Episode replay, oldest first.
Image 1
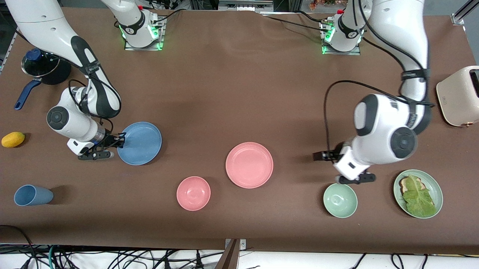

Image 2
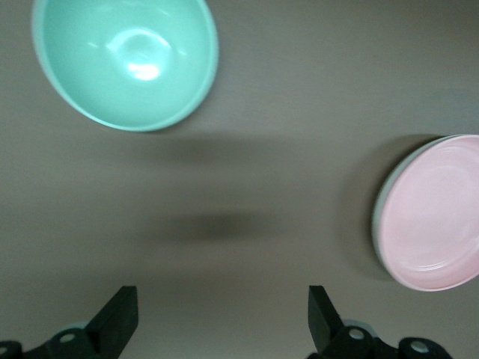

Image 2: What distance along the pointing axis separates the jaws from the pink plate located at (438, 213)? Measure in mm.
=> 202
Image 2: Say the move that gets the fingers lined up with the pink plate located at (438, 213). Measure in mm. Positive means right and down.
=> [+259, -5]
